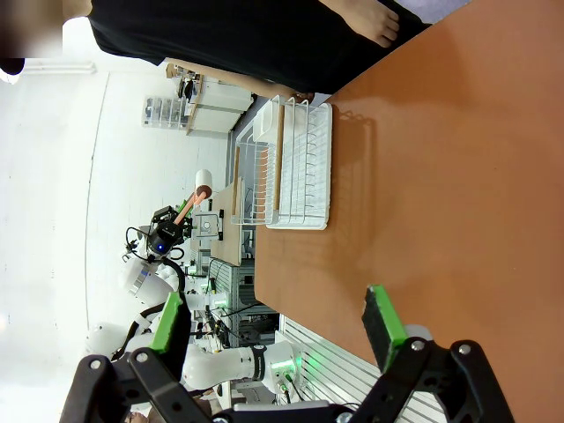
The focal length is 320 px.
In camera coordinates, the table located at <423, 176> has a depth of 0.48 metres.
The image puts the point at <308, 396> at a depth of 0.84 metres.
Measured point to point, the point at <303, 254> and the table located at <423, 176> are 0.47 metres apart.
